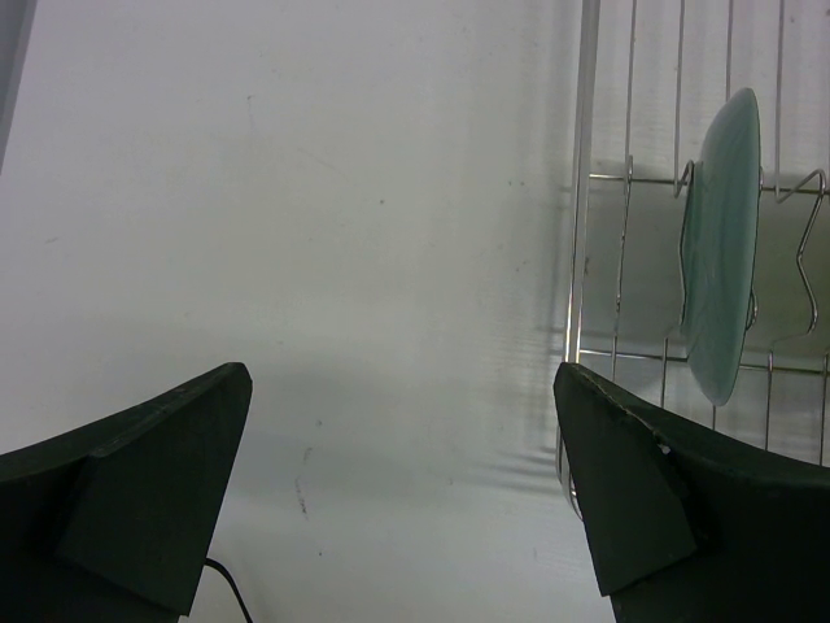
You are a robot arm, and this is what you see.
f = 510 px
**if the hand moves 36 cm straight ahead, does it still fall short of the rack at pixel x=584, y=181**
nope

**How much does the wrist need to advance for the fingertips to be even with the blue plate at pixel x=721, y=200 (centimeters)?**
7.6 cm from the fingertips.

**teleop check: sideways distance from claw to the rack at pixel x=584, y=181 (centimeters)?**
Best guess: 11.5 cm to the right.

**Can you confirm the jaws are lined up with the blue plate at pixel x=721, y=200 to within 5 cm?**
nope

